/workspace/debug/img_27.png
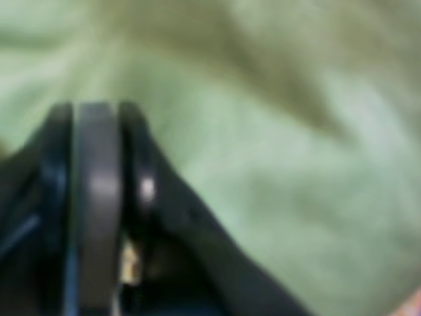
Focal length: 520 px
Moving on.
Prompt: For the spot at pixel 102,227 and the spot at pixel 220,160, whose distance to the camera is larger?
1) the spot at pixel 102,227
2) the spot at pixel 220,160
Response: 2)

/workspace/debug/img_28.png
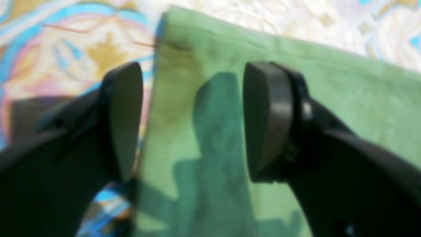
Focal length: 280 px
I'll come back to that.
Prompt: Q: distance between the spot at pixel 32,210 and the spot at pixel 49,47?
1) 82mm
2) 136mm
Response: 1)

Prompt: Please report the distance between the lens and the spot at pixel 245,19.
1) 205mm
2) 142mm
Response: 2)

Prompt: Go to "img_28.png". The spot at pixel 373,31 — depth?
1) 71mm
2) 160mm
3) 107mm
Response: 2)

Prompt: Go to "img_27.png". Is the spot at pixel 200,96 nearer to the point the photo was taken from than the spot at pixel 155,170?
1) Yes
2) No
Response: 2)

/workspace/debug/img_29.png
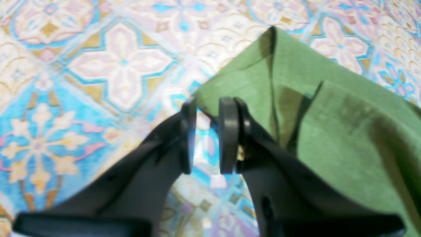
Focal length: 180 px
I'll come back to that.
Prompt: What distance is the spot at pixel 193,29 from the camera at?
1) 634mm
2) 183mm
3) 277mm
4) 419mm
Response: 2)

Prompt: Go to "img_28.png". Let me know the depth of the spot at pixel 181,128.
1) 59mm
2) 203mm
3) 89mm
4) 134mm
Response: 4)

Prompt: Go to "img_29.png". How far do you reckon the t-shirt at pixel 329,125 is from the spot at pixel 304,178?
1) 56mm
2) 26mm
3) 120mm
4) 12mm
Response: 3)

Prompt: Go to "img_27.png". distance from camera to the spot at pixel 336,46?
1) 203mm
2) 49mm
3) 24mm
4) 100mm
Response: 1)

